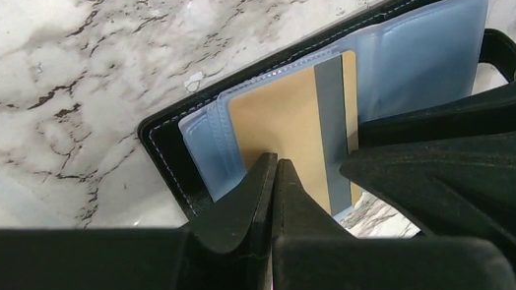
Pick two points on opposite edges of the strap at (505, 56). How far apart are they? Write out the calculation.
Actual span ≈ 1.4 cm
Endpoints: (497, 68), (514, 43)
Span in the image = √((514 − 497)² + (68 − 43)²) = 30 px
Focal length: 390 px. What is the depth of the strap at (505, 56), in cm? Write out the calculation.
Distance from the camera = focal length × actual span ÷ span in the image = 390 × 1.4 ÷ 30 = 18.2 cm
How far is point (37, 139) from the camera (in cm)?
10.8
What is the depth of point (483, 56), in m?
0.20
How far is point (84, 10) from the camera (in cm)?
9.8
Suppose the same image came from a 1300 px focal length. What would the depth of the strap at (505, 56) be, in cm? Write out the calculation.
Distance from the camera = focal length × actual span ÷ span in the image = 1300 × 1.4 ÷ 30 = 60.7 cm
